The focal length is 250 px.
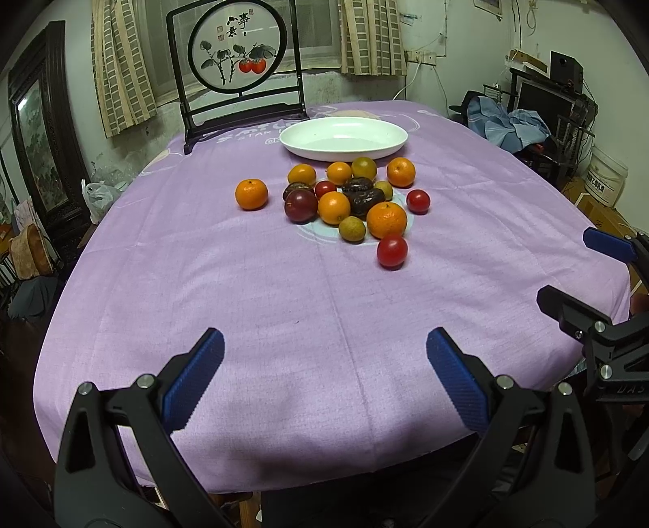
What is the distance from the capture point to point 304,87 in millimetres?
1083

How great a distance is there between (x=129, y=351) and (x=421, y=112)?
0.87 m

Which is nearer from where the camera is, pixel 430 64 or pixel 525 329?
pixel 525 329

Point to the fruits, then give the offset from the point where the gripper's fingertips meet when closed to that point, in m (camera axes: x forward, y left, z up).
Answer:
(345, 199), offset (0.146, -0.024, 0.101)

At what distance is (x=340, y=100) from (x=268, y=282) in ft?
4.23

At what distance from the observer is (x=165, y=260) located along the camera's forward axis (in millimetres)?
264

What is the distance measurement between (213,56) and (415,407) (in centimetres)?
83.2

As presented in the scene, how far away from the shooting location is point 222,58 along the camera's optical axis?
47.9cm

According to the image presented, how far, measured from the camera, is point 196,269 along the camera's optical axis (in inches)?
9.90

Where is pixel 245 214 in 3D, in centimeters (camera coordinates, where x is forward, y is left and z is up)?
(31.7, 10.5, 5.8)

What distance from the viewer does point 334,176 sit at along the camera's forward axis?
345mm

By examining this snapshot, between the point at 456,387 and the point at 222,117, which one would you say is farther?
the point at 222,117

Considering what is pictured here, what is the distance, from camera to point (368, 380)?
0.16 meters

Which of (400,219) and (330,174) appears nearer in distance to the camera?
(400,219)

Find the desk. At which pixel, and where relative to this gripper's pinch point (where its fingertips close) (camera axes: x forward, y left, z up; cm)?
[283,308], offset (7.9, 3.5, -0.9)

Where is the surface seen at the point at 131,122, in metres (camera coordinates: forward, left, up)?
(0.788, 0.923, 0.647)

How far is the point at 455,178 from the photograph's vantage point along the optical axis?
1.168 feet

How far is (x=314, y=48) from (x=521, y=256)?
134.3 cm

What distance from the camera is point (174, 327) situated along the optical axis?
19.8 centimetres

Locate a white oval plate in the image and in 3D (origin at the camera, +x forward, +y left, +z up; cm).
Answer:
(381, 150), at (37.1, -9.2, 17.4)
